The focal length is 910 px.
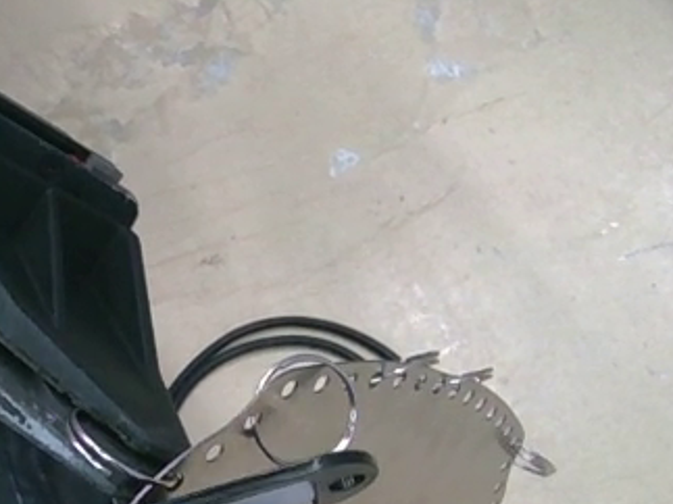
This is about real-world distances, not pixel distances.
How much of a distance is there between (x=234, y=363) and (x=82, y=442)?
315mm

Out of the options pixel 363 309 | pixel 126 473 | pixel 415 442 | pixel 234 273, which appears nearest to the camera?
pixel 126 473

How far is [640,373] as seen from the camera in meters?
0.42

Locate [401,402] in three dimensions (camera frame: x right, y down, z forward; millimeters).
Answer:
(12, 30, 184)

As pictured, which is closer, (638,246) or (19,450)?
(638,246)

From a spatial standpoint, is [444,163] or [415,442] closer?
[415,442]

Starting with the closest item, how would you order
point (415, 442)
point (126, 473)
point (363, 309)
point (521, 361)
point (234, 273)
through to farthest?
1. point (126, 473)
2. point (415, 442)
3. point (521, 361)
4. point (363, 309)
5. point (234, 273)

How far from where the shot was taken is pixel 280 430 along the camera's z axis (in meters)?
0.17

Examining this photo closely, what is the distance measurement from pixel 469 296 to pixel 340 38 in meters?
0.18

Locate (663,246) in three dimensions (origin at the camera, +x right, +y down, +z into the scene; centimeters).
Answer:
(14.0, 0.0, 43.9)

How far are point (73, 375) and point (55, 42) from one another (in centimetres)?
50.3

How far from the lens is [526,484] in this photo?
41.0cm

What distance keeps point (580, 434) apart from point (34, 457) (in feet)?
0.92

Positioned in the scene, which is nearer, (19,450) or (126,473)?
(126,473)

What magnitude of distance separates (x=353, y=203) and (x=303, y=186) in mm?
31

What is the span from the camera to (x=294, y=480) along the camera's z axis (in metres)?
0.17

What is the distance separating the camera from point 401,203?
1.593ft

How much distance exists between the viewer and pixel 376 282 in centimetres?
47.1

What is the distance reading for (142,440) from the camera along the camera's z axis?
0.530ft

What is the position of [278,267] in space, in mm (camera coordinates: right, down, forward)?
(-33, 9, 491)

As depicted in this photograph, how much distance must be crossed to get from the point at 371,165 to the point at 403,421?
12.70 inches

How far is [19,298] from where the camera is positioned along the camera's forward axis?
168 mm

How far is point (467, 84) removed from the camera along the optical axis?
0.50 m
